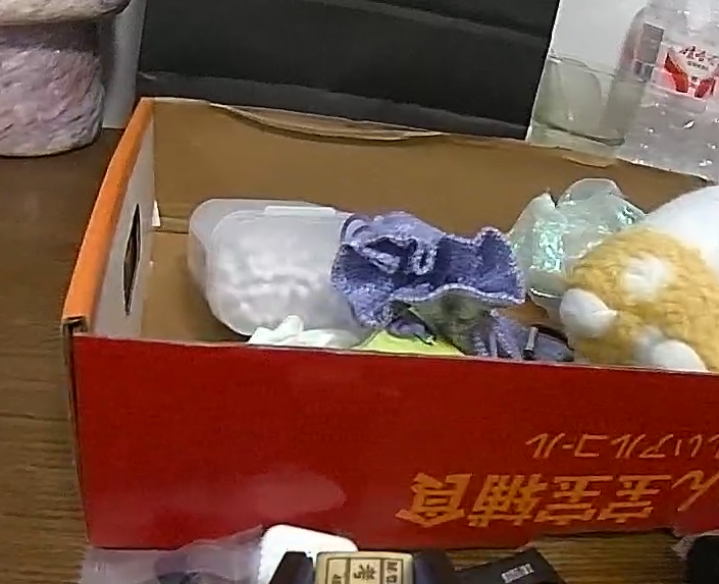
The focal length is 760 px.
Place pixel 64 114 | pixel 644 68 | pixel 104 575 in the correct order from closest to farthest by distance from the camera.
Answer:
pixel 104 575 → pixel 64 114 → pixel 644 68

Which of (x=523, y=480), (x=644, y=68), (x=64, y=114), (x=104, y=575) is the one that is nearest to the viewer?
(x=104, y=575)

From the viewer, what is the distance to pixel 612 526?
225 mm

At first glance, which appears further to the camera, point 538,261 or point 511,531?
point 538,261

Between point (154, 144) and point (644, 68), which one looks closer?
point (154, 144)

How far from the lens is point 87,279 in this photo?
0.592 feet

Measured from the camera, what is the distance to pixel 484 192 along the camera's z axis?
410 millimetres

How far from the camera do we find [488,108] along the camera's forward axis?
0.48 m

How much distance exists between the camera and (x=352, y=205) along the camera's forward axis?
40.1 centimetres

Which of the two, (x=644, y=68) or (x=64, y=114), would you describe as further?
(x=644, y=68)

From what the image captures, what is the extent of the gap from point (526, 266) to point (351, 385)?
204mm

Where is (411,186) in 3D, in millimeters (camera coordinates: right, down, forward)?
(27, -56, 402)

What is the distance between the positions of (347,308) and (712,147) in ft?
1.55

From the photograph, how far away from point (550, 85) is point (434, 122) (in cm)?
13.6

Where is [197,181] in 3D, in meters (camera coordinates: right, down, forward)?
(-0.082, -0.057, 0.381)

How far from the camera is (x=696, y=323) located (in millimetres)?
241

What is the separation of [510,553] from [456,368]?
3.05 inches

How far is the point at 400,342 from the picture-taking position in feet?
0.79

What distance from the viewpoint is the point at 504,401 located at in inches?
7.40

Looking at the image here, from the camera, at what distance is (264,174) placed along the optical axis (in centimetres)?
38.5

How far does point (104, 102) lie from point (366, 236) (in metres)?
0.38

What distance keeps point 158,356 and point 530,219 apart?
0.808 ft

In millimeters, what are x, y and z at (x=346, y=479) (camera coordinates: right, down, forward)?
(-3, 48, 194)
